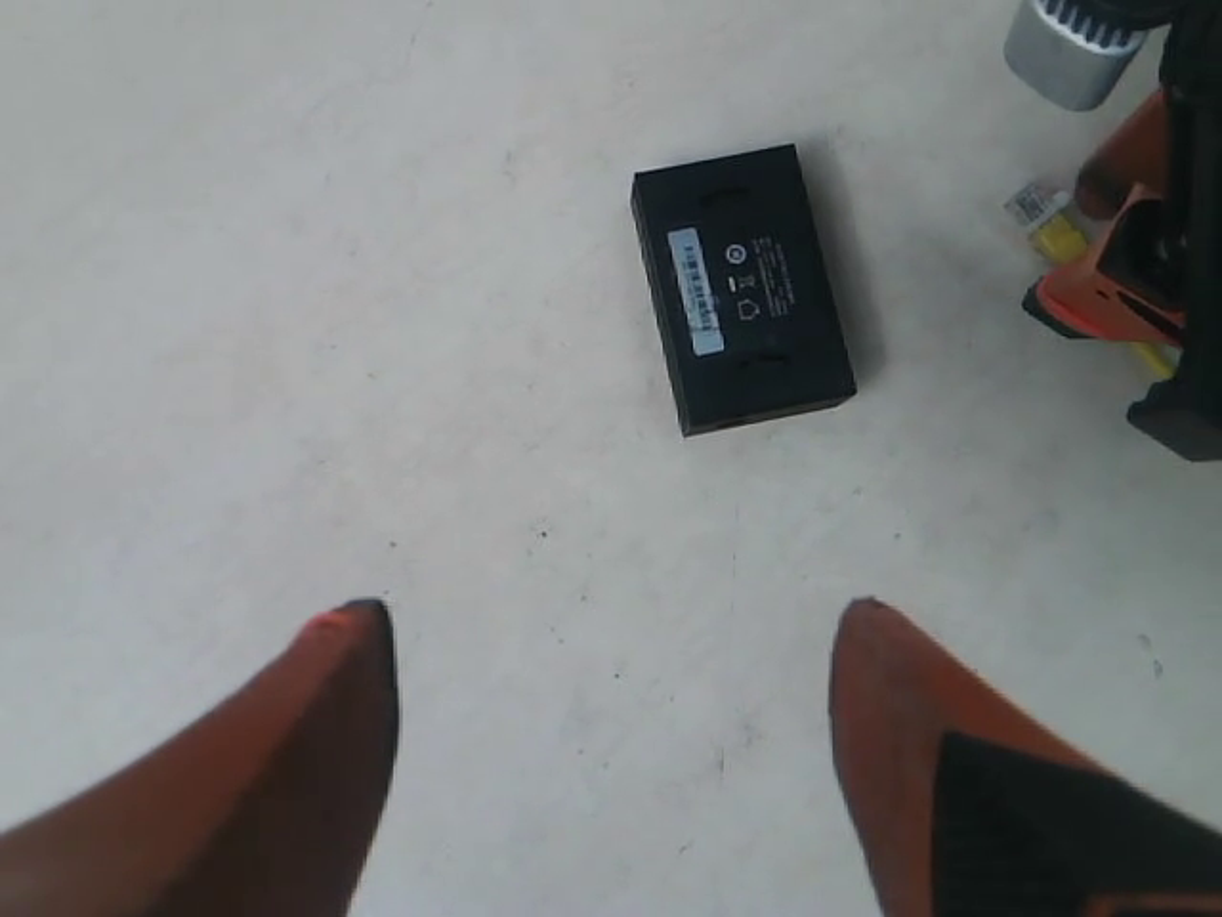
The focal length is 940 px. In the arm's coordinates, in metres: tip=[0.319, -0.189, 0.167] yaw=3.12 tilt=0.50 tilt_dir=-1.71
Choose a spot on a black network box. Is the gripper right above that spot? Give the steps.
Black network box: at (749, 323)
Going straight down, the gripper lands at: (577, 593)
Error right in the picture ~ 0.051 m
Error up in the picture ~ 0.083 m
Picture right, in the arm's axes = (cos(yaw), sin(yaw)) = (cos(3.12), sin(3.12)) = (-1.000, 0.022)
Picture up, in the arm's axes = (-sin(yaw), cos(yaw)) = (-0.022, -1.000)
Move = error right * picture right + error up * picture up = 0.051 * (-1.000, 0.022) + 0.083 * (-0.022, -1.000) = (-0.053, -0.082) m
Target = tip + move = (0.319, -0.189) + (-0.053, -0.082) = (0.266, -0.271) m
Distance to move = sqrt((-0.053)**2 + (-0.082)**2) = 0.098 m
Lined up (within 0.02 m)? 0.098 >= 0.02, so no
